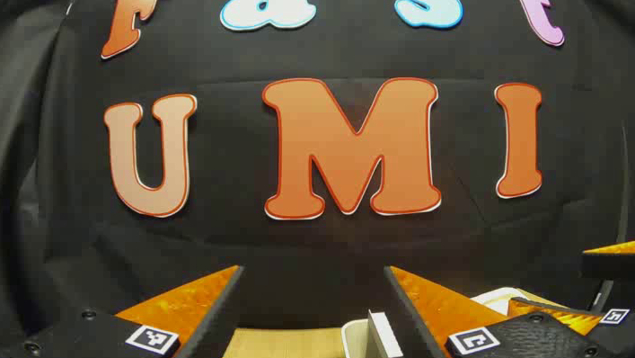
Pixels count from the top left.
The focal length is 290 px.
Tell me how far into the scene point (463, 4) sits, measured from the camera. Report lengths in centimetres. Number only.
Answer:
55.4
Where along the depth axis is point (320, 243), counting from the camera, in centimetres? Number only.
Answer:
61.7
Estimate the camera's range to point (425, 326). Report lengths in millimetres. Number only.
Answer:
88
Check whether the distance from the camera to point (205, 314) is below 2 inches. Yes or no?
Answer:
No
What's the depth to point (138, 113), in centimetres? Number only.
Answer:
58.9
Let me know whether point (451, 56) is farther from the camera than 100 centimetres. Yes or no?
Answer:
No
